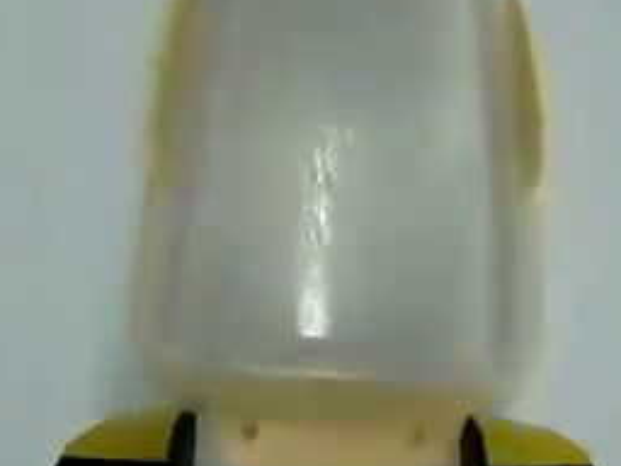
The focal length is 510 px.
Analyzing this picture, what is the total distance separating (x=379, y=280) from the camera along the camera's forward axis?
13.7 cm

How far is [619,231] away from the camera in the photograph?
0.14m

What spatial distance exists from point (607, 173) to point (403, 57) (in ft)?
0.26

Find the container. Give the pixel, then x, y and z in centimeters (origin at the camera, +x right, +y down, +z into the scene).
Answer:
(335, 175), at (0.7, -1.6, 14.4)

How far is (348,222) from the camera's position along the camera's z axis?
14.0cm

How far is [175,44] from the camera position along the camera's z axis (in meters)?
0.15

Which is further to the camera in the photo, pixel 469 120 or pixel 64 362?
pixel 469 120

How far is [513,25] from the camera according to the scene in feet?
0.54

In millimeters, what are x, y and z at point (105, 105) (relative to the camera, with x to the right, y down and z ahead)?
(-65, -39, 149)

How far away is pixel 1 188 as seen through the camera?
141 mm

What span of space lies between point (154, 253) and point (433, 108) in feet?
0.31

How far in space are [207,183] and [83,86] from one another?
57 millimetres

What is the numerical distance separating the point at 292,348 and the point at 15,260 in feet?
0.28

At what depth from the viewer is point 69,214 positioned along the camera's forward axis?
0.457 ft

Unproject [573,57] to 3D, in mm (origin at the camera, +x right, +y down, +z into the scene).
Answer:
(96, -62, 161)

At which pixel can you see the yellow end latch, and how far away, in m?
[328,445], 0.121 m

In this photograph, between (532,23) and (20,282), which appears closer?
(20,282)

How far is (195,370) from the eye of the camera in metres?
0.13
